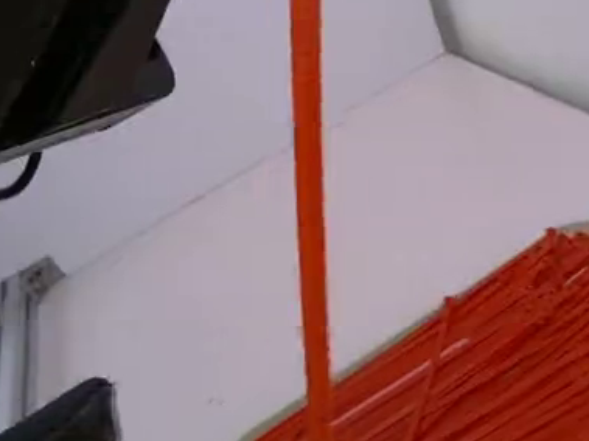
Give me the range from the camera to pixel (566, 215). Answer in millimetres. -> Its depth is about 548 mm.
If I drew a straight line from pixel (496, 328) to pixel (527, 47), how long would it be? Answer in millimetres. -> 415 mm or so.
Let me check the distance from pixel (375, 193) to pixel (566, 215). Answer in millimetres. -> It's about 224 mm.
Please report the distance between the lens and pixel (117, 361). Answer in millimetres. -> 670 mm or so.
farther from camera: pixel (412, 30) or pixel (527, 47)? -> Probably pixel (412, 30).
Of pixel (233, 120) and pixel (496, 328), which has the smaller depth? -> It looks like pixel (496, 328) is nearer.
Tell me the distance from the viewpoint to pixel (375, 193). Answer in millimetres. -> 701 mm, roughly.
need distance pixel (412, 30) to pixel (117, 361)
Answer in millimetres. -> They're about 580 mm apart.
